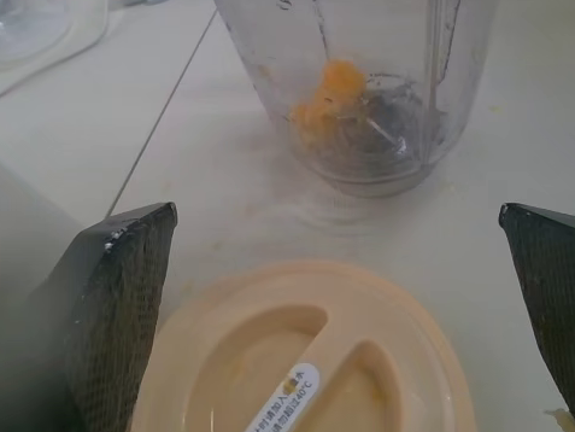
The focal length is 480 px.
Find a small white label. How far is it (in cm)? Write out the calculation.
Position in the image: (281, 431)
Edges: (265, 404), (293, 424)
Span in the image = sqrt((293 - 265)^2 + (424 - 404)^2) = 34 px
Physical span ≈ 1.2 cm
Distance from the camera = focal length * physical span / span in the image = 480 * 1.2 / 34 = 16.9 cm
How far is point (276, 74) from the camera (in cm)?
18.9
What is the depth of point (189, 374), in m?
0.186
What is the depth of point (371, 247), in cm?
23.2
